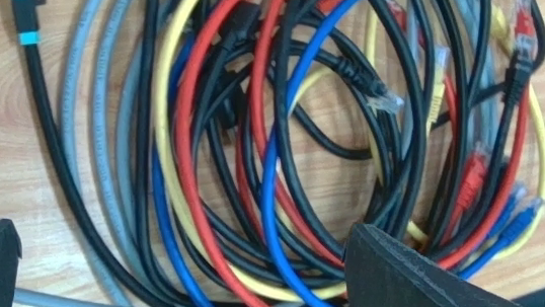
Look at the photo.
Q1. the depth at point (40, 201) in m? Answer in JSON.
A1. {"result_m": 0.294}

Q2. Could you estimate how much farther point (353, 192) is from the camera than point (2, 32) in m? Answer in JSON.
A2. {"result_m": 0.114}

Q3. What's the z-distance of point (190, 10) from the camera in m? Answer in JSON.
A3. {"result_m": 0.312}

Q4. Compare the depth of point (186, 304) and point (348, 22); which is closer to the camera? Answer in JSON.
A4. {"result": "point (186, 304)"}

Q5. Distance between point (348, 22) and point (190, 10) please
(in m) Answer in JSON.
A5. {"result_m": 0.116}

